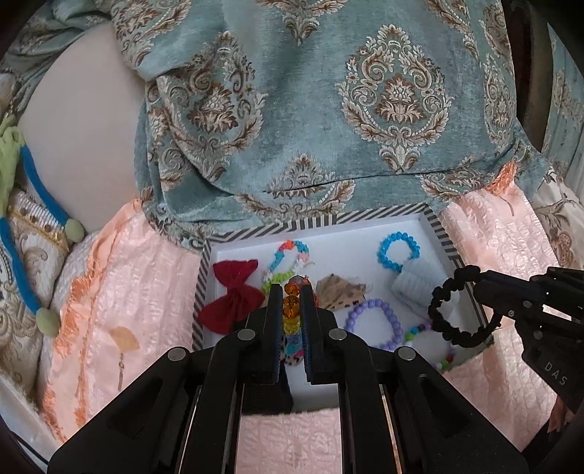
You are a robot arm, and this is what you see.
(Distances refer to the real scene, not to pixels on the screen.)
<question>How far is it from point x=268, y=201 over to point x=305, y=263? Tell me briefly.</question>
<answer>Point x=268, y=201 and point x=305, y=263 are 4.9in apart.</answer>
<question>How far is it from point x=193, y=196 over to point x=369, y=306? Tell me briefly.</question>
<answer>Point x=193, y=196 and point x=369, y=306 are 12.6in apart.</answer>
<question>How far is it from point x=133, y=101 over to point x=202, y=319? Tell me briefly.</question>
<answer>Point x=133, y=101 and point x=202, y=319 are 15.6in apart.</answer>
